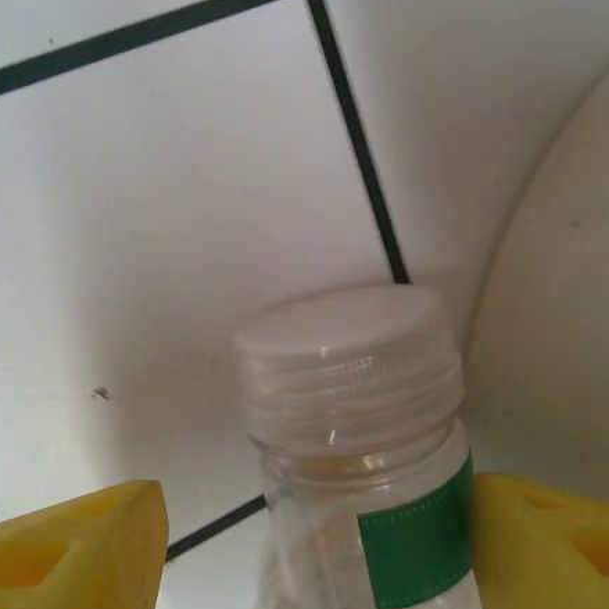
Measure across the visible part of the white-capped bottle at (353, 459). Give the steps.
Real span ≈ 3.8 cm
Edge pixels: (261, 463), (470, 454)
Span in the image = √((470 - 261)² + (463 - 454)²) = 209 px
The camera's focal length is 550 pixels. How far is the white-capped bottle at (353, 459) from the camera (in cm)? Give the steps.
Distance from the camera = focal length · real span / span in the image = 550 · 3.8 / 209 = 10.0 cm
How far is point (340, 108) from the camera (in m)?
0.112
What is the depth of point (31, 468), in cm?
10.8
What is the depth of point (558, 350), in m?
0.108
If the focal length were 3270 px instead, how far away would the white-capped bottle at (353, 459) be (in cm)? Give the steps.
Distance from the camera = focal length · real span / span in the image = 3270 · 3.8 / 209 = 59.5 cm
